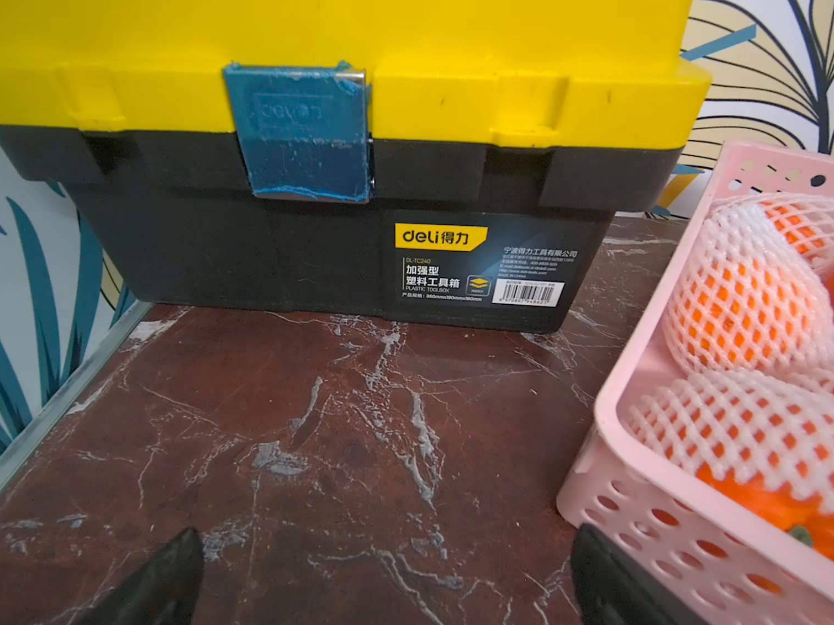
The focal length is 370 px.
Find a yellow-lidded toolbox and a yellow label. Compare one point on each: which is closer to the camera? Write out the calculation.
Yellow-lidded toolbox: at (315, 120), depth: about 17.3 cm
Yellow label: at (414, 236), depth: about 22.3 cm
Compare the depths: 17.3 < 22.3
Closer to the camera: yellow-lidded toolbox
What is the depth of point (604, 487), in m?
0.15
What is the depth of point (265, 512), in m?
0.19
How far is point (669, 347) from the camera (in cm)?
25.3
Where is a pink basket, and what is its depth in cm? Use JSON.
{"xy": [782, 601], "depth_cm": 11.8}
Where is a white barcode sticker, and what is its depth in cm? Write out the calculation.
Location: (525, 293)
Edge pixels: (494, 290), (560, 294)
Size in pixels = sqrt((560 - 494)^2 + (294 - 290)^2) = 66 px
Physical size: about 4.2 cm
Depth = focal length * physical size / size in pixels = 370 * 4.2 / 66 = 23.5 cm
